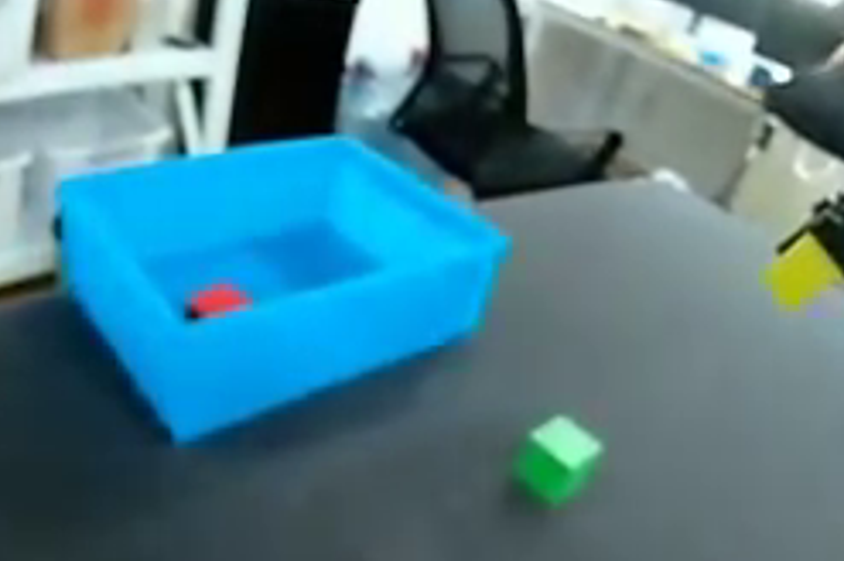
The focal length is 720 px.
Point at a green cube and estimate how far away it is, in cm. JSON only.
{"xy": [562, 449], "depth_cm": 36.3}
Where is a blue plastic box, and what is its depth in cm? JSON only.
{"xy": [234, 217], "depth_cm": 47.7}
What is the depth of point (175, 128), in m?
1.647
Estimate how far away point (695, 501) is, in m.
0.397
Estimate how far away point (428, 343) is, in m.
0.449
